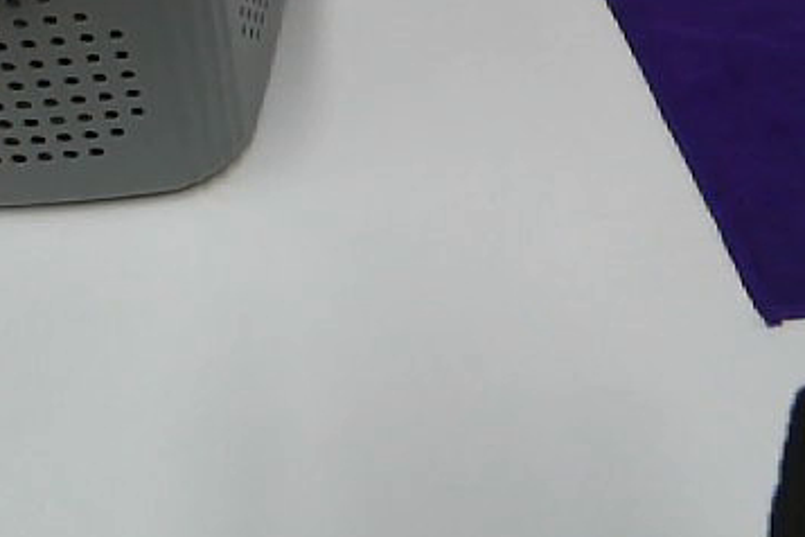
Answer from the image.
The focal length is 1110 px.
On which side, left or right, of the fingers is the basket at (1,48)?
left

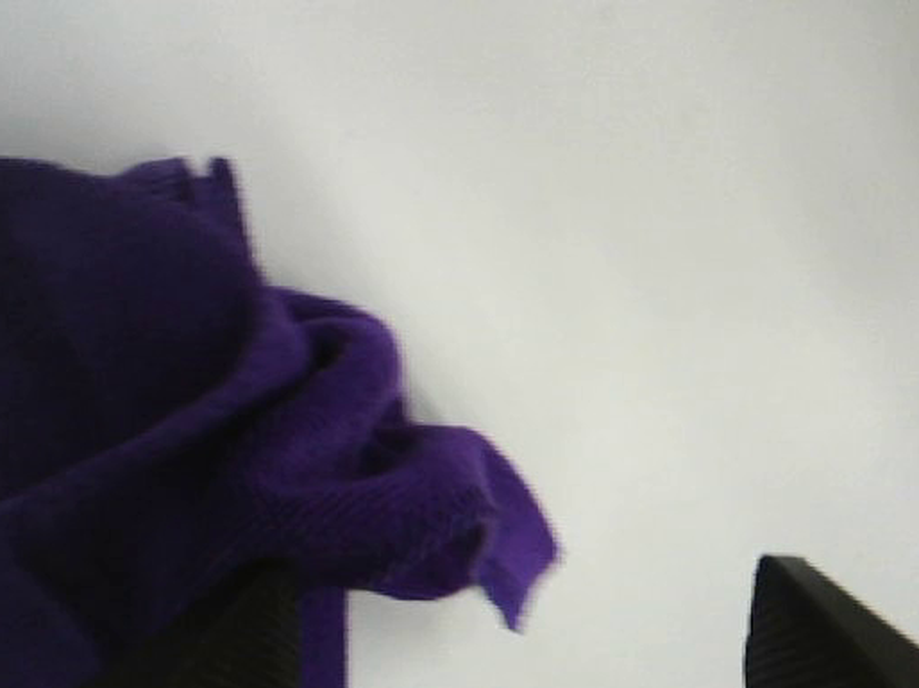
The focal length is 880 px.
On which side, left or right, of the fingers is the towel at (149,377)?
left

